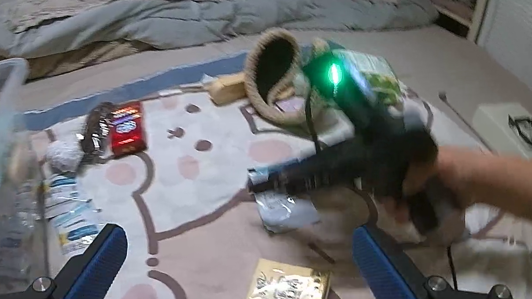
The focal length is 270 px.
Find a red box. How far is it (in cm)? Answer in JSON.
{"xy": [126, 129], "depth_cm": 39.4}
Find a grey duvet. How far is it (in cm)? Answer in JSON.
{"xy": [193, 7], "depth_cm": 67.1}
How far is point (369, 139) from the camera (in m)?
0.19
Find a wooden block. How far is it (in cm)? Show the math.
Pixel: (224, 90)
Opposite edges: (223, 76), (231, 102)
Size in the image = √((231 − 223)² + (102 − 76)²) = 27 px
Real size ≈ 4.9 cm
Distance = focal length × real size / size in the image = 270 × 4.9 / 27 = 49.0 cm
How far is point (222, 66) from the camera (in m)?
0.56
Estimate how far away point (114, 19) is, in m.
0.59
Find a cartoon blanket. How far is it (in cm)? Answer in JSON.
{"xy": [196, 200], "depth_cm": 33.2}
